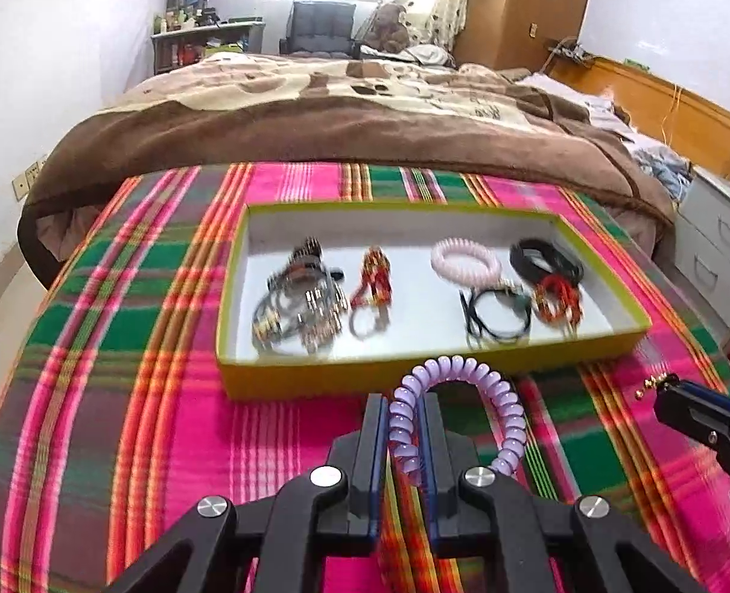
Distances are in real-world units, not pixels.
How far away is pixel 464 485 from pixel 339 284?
19.2 cm

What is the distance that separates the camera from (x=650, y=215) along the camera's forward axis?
2.492 feet

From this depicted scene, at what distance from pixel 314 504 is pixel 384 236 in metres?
0.246

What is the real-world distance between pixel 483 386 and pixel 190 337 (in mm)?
169

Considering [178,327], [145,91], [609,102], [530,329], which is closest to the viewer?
[178,327]

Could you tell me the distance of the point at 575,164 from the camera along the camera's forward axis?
2.513 feet

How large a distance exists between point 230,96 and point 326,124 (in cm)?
27.6

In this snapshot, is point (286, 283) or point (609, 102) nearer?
point (286, 283)

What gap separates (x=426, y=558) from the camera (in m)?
0.127

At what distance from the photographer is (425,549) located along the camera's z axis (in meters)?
0.131

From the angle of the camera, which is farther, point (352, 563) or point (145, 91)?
point (145, 91)

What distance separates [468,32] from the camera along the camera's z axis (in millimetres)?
2098

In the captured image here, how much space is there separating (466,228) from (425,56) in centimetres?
252.7

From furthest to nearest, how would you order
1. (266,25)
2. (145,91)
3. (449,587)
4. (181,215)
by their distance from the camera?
(266,25)
(145,91)
(181,215)
(449,587)

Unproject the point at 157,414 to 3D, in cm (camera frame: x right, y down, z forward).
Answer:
(-11.0, 6.0, 16.6)

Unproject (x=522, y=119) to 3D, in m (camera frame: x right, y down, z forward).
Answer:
(0.507, -0.597, 1.049)

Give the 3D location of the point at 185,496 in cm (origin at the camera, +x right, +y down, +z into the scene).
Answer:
(-8.5, 8.9, 13.8)

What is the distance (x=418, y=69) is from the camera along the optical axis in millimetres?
1284

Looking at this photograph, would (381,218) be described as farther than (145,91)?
No

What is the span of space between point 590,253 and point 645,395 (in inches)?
5.16

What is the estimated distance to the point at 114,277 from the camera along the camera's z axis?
23.8 cm

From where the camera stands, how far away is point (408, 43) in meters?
2.267

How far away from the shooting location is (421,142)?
0.716 metres
